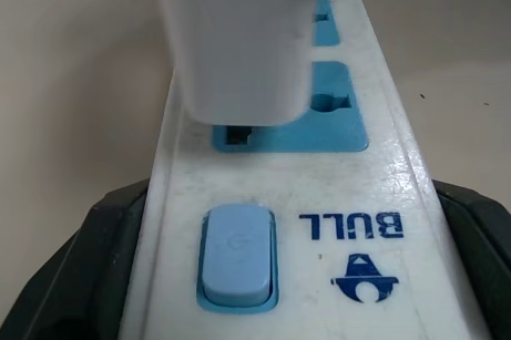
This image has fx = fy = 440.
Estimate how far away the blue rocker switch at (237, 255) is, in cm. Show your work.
Physical size ≈ 1.8 cm
Endpoints: (237, 204), (237, 312)
Size in pixels = 312 − 204 = 108 px
Depth = focal length × physical size / size in pixels = 440 × 1.8 / 108 = 7.3 cm
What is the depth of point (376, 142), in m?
0.09
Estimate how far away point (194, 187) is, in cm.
8.3
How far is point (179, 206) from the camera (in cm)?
8.0
